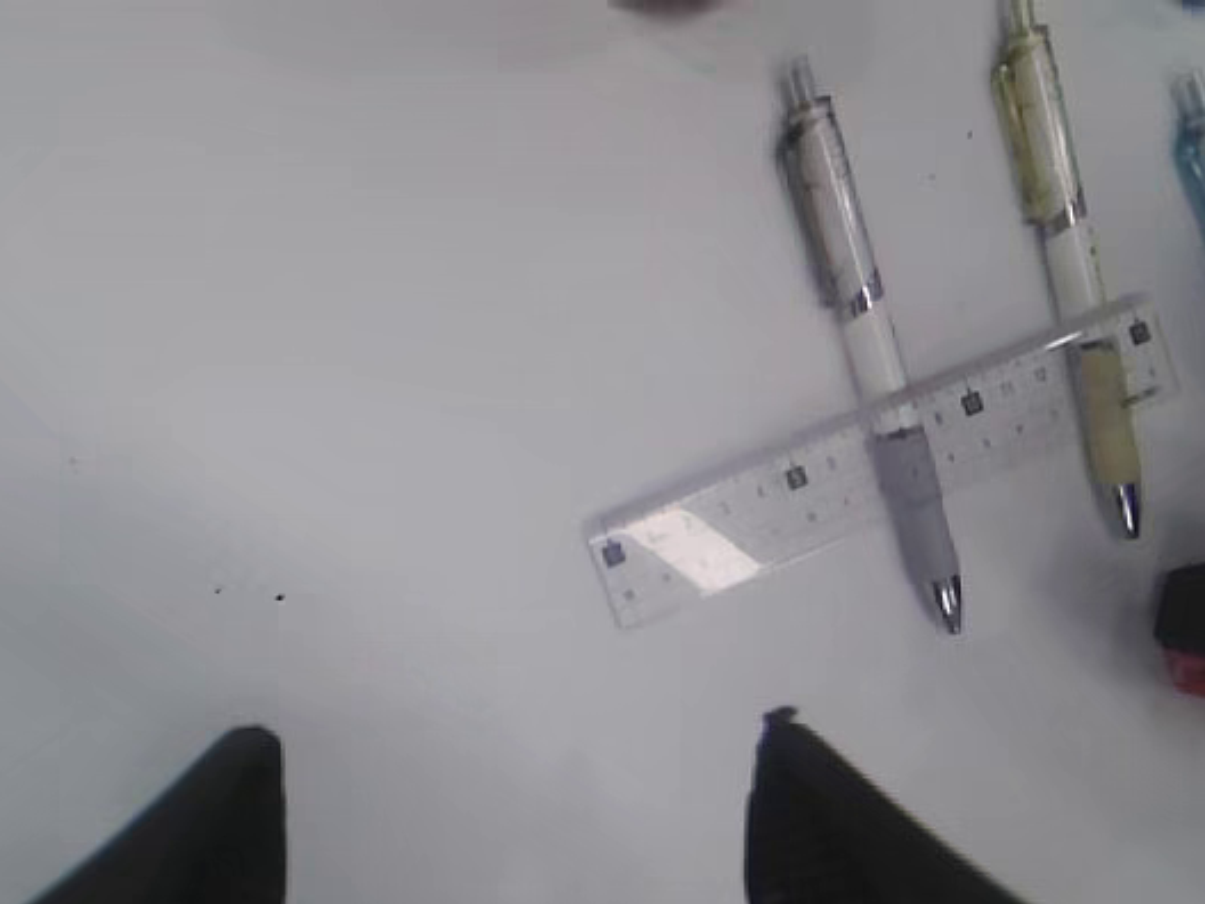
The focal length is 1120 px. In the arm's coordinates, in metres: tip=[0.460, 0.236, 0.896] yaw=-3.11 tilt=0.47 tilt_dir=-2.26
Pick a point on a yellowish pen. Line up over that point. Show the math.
Yellowish pen: pixel (1073, 254)
Spot straight below the gripper: (321, 644)
Error right in the image ≈ 0.194 m
Error up in the image ≈ 0.096 m
Image right, in the arm's axes = (cos(yaw), sin(yaw)) = (cos(-3.11), sin(-3.11)) = (-1.000, -0.032)
Image up, in the arm's axes = (-sin(yaw), cos(yaw)) = (0.032, -1.000)
Move = error right * image right + error up * image up = 0.194 * (-1.000, -0.032) + 0.096 * (0.032, -1.000) = (-0.191, -0.102) m
Target = tip + move = (0.460, 0.236) + (-0.191, -0.102) = (0.269, 0.134) m
Length of the move = sqrt((-0.191)^2 + (-0.102)^2) = 0.217 m
Lined up before the move (within 0.02 m)? 0.217 >= 0.02, so no
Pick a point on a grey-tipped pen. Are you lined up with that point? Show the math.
Grey-tipped pen: pixel (868, 343)
Spot straight below the gripper: (321, 644)
Error right in the image ≈ 0.133 m
Error up in the image ≈ 0.071 m
Image right, in the arm's axes = (cos(yaw), sin(yaw)) = (cos(-3.11), sin(-3.11)) = (-1.000, -0.032)
Image up, in the arm's axes = (-sin(yaw), cos(yaw)) = (0.032, -1.000)
Move = error right * image right + error up * image up = 0.133 * (-1.000, -0.032) + 0.071 * (0.032, -1.000) = (-0.131, -0.075) m
Target = tip + move = (0.460, 0.236) + (-0.131, -0.075) = (0.329, 0.161) m
Length of the move = sqrt((-0.131)^2 + (-0.075)^2) = 0.151 m
Lined up (within 0.02 m)? 0.151 >= 0.02, so no
